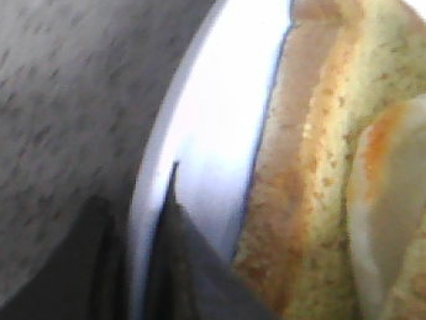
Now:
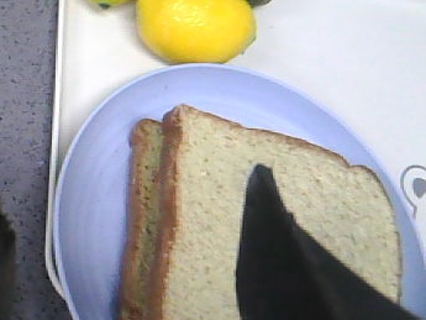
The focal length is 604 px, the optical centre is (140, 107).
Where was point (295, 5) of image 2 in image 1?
out of view
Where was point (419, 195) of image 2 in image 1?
out of view
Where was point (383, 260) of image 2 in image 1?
out of view
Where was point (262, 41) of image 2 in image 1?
out of view
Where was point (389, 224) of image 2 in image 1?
out of view
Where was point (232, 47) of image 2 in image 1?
out of view
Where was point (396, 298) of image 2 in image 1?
out of view
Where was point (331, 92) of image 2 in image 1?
out of view
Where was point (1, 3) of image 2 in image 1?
out of view
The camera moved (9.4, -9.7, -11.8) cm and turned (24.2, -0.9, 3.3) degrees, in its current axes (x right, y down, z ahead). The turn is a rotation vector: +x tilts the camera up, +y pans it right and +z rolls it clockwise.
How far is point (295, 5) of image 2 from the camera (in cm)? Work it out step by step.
In image 1: out of view, so can't triangulate
Estimated depth ≈ 47.2 cm
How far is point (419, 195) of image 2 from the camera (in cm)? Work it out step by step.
In image 1: out of view, so can't triangulate
Estimated depth ≈ 44.2 cm
